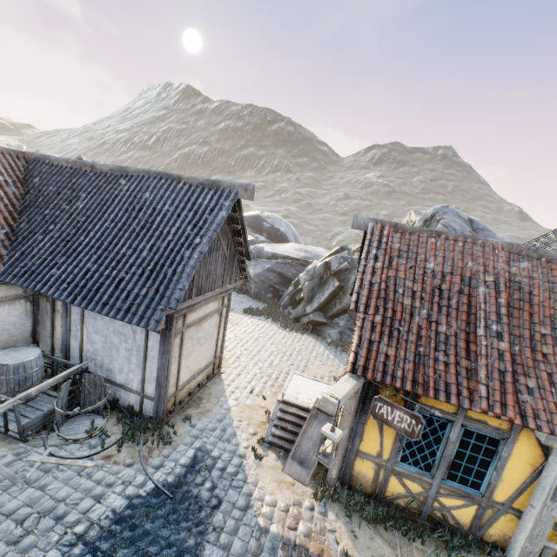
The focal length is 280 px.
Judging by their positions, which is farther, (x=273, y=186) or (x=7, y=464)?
(x=273, y=186)

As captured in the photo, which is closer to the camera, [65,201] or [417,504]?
[417,504]

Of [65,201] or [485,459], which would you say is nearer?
[485,459]

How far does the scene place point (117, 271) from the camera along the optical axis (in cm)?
612

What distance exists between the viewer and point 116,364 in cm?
703

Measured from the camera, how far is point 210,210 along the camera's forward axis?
670 centimetres

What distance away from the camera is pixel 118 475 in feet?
18.1

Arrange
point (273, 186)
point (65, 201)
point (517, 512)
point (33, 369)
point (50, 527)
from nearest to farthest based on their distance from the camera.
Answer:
point (50, 527), point (517, 512), point (33, 369), point (65, 201), point (273, 186)

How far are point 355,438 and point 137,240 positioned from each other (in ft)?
21.3

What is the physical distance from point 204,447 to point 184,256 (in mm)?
4480

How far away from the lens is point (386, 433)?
18.4 ft

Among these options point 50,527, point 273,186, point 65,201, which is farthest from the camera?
point 273,186

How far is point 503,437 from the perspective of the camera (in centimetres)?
500

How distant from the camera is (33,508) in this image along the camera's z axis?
4727 mm

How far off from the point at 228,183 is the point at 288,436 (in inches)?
257

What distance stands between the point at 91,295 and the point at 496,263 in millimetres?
8684

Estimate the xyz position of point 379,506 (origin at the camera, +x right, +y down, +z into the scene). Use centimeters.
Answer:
(207, 465, 569)

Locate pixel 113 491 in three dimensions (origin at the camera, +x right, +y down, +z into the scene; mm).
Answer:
(-3095, 3993, 5227)

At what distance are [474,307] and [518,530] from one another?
13.3 feet

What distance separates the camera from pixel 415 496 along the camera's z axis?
18.4ft

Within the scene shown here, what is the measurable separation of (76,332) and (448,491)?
9.21m

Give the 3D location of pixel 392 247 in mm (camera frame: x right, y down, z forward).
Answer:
(2673, -727, 6555)

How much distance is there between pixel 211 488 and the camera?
561 centimetres
